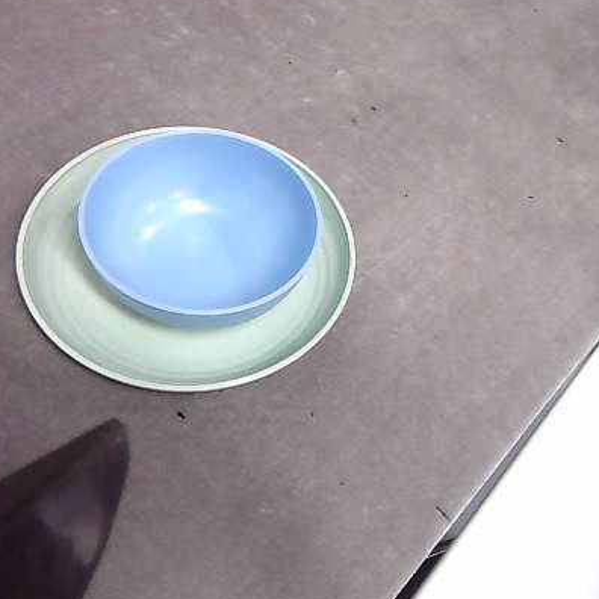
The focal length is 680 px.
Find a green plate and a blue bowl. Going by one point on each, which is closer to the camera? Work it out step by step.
Green plate: pixel (123, 345), depth ≈ 40.1 cm
Blue bowl: pixel (200, 220), depth ≈ 45.9 cm
Compare the depths: 40.1 < 45.9
Closer: green plate
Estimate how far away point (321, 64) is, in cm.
59.0
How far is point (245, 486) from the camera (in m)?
0.378
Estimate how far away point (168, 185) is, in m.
0.453
